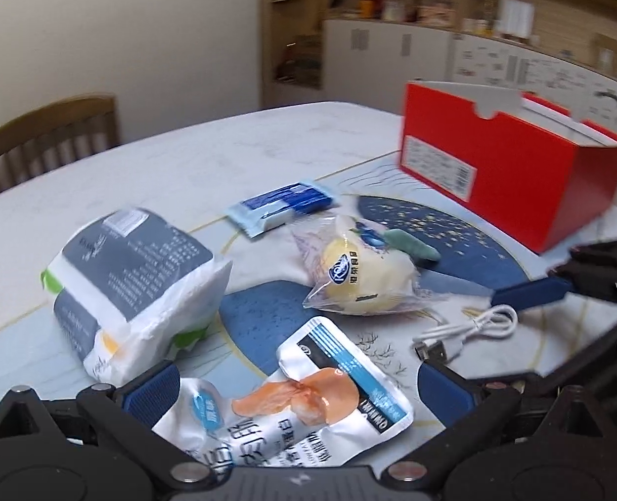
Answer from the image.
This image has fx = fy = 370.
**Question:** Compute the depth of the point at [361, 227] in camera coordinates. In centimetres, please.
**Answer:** Somewhere near 23.3 cm.

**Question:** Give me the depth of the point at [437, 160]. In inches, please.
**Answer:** I'd estimate 14.7 in.

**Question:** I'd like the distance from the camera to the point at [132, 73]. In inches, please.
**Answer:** Looks like 38.4 in.

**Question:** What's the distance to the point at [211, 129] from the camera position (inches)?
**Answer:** Somewhere near 21.7 in.

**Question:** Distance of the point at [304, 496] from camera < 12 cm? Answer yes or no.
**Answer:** Yes

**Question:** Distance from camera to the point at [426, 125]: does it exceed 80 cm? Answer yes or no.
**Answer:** No

